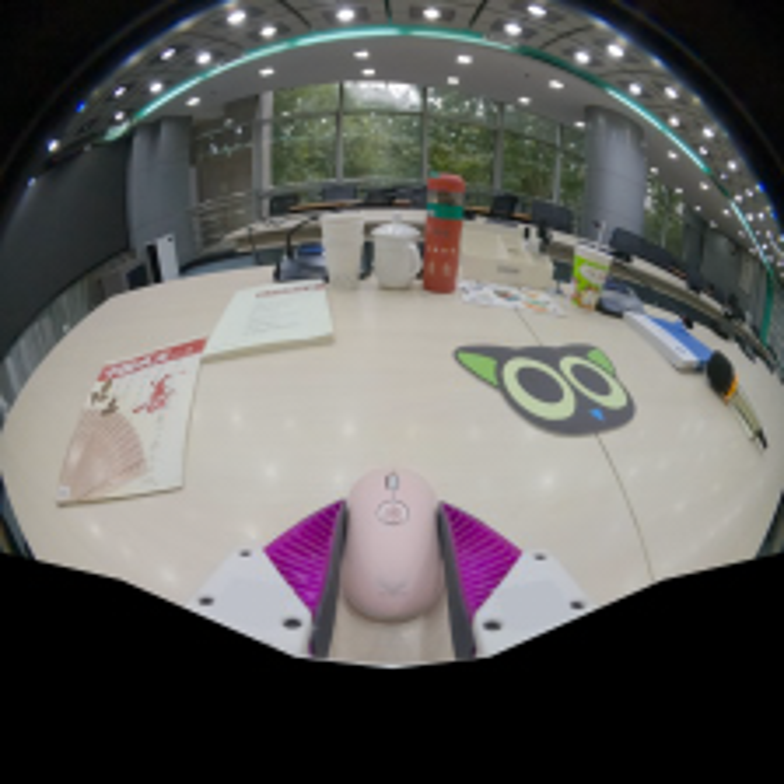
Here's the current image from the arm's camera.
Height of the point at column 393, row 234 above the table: 107 millimeters
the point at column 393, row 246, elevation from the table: 85 millimeters
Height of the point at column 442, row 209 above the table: 155 millimeters
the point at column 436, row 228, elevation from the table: 120 millimeters
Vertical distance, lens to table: 191 millimeters
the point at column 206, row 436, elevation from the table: 0 millimeters
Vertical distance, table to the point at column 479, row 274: 17 millimeters
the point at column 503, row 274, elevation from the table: 23 millimeters
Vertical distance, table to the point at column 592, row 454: 0 millimeters
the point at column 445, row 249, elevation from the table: 83 millimeters
